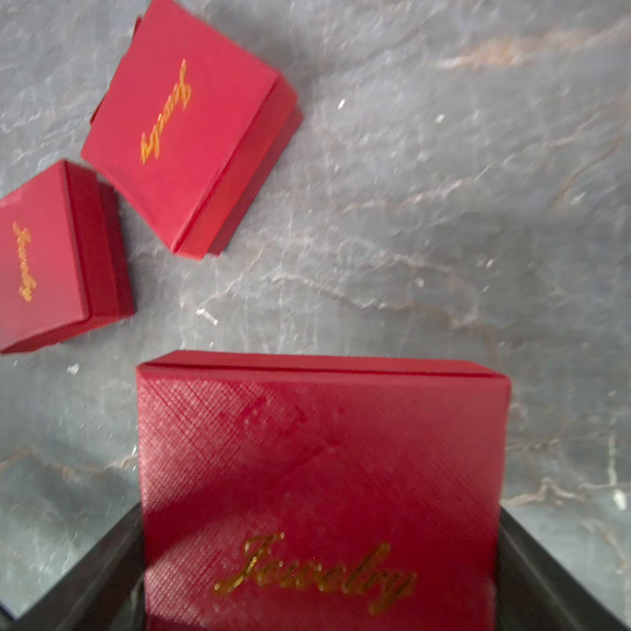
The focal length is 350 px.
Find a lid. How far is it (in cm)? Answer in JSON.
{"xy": [321, 452], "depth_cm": 7.6}
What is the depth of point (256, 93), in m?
0.14
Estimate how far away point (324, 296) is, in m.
0.17
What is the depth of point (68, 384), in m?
0.24
